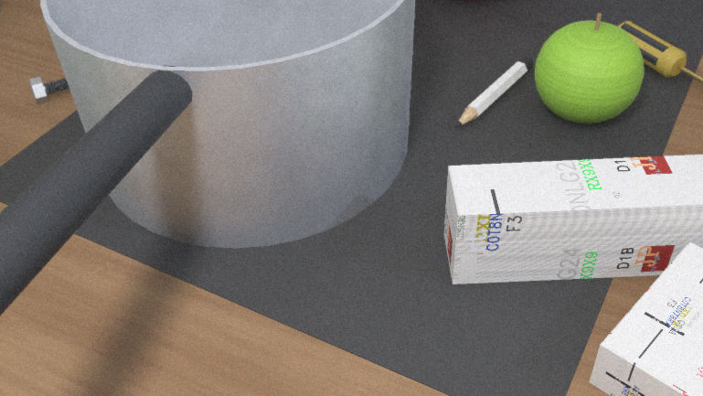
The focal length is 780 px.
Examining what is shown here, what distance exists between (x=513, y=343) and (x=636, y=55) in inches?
7.95

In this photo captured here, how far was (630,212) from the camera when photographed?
36.7 cm

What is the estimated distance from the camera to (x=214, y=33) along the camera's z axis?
21.39 inches

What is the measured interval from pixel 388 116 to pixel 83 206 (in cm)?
19.5

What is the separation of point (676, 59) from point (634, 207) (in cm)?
19.6

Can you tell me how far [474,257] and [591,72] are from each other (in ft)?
0.483

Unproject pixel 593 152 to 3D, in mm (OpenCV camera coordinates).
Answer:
(147, -28, 474)

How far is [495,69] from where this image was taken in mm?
545

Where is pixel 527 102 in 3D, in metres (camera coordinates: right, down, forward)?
(0.116, -0.063, 0.515)

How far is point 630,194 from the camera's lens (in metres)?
0.371

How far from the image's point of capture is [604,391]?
0.348 meters

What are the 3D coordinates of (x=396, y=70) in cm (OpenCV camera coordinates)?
(2.3, -6.6, 40.7)

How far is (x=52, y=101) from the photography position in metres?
0.536

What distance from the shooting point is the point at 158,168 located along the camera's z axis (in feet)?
1.285

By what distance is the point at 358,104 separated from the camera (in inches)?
15.35

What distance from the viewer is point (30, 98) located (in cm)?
54.0
